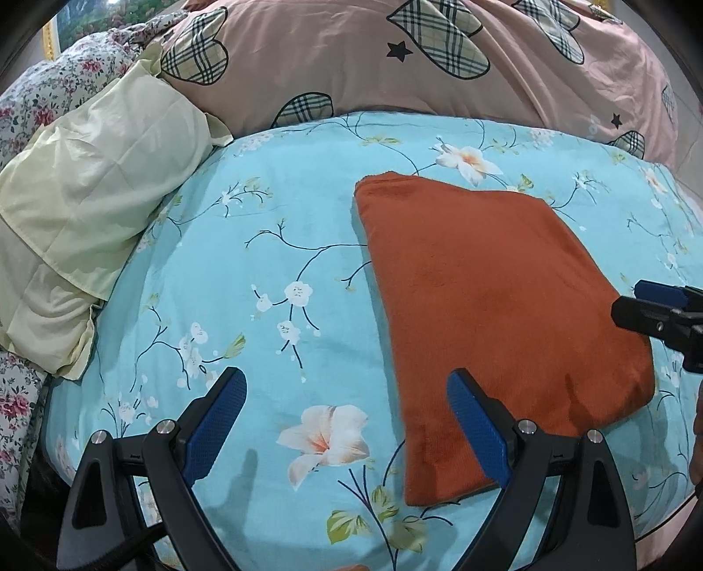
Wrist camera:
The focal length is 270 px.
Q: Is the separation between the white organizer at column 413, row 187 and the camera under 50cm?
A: No white organizer visible
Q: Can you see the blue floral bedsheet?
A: Yes
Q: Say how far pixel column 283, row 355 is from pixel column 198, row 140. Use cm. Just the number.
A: 49.7
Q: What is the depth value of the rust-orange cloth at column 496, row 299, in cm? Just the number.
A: 18.8
